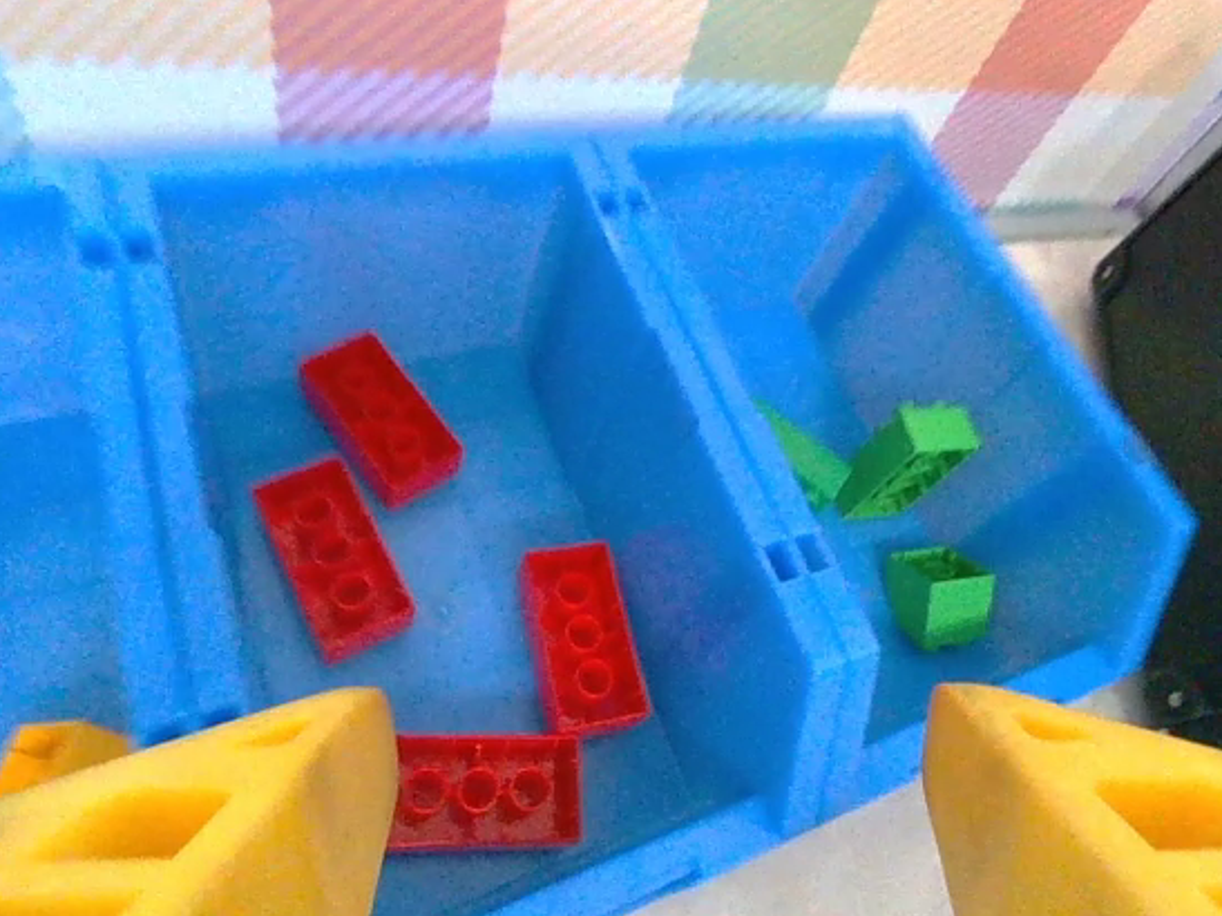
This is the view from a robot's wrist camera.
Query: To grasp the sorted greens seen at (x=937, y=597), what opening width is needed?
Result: 4 centimeters
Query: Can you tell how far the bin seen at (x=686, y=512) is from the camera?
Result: 28 centimeters
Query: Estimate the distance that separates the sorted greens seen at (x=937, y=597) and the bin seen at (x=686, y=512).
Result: 13 centimeters
